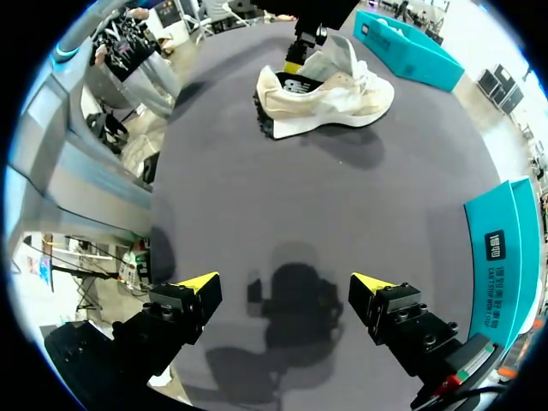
When you look at this photo, can you tell me which of the two, pixel (375, 135) or pixel (207, 354), is positioned farther away from the camera that took it?
A. pixel (207, 354)
B. pixel (375, 135)
Answer: B
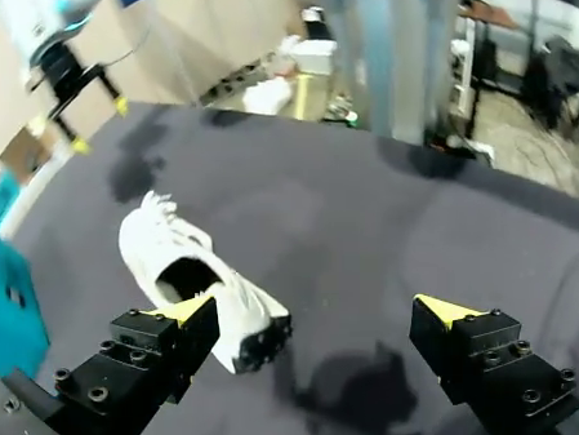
When you look at this photo, can you tell me which of the two, pixel (464, 275) or pixel (423, 163), is positioned farther away from the camera that took it?
A. pixel (464, 275)
B. pixel (423, 163)
Answer: B
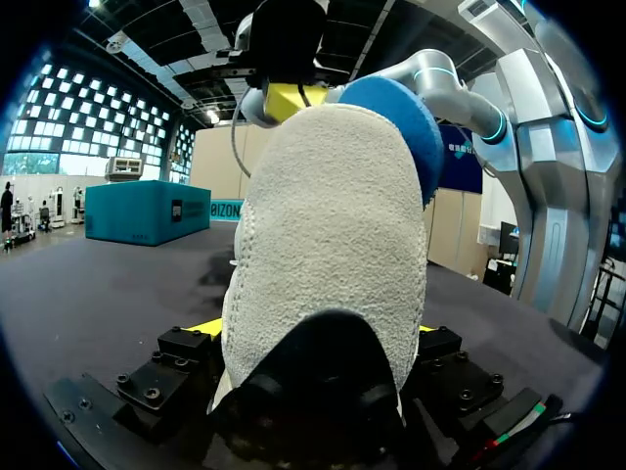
When you look at this photo, can you tell me which of the two, pixel (481, 251) or pixel (187, 305), is positioned farther away from the camera that took it?
A. pixel (187, 305)
B. pixel (481, 251)
Answer: B
